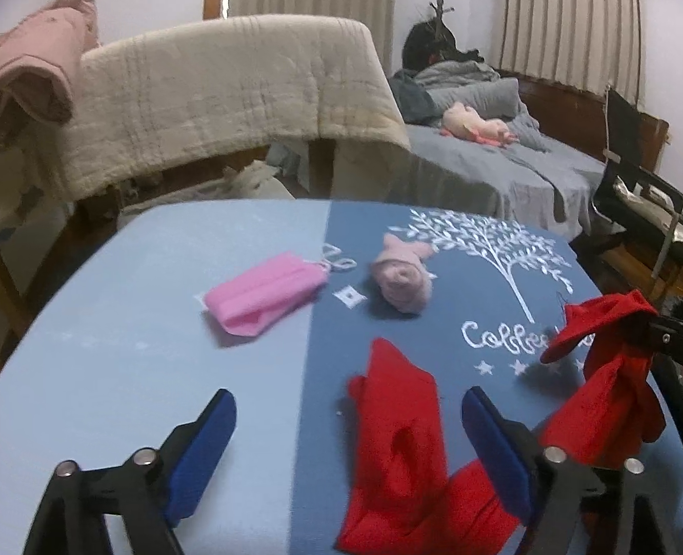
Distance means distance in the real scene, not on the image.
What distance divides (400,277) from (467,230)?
0.175 m

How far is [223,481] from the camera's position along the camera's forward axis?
0.387 ft

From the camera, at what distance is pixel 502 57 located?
2.160 metres

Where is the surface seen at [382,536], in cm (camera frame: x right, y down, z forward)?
(1.6, 10.1, 9.2)

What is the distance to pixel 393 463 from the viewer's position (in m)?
0.111

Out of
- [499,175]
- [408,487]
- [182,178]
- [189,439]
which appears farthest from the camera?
[182,178]

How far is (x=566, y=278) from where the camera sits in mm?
266

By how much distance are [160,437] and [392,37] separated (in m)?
3.153

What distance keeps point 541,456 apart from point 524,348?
15.0 cm

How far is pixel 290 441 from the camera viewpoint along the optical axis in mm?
139

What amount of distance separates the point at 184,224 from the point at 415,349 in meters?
0.286

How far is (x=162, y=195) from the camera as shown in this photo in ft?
5.786

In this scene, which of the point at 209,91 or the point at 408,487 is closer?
the point at 408,487

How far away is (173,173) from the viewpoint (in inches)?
79.39

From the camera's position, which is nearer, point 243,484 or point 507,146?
point 243,484

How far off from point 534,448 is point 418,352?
124 mm

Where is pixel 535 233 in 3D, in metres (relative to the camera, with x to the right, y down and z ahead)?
(0.245, -0.061, 0.343)

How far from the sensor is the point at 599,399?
0.348 feet

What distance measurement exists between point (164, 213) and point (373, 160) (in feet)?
1.373

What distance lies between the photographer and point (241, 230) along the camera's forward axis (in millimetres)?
314

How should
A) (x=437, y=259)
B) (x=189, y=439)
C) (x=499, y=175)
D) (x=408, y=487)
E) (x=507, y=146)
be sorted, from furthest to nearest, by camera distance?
(x=507, y=146) > (x=499, y=175) > (x=437, y=259) > (x=408, y=487) > (x=189, y=439)

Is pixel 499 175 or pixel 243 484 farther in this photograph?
pixel 499 175

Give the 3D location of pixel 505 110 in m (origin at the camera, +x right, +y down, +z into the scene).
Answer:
(0.836, -0.889, 1.301)
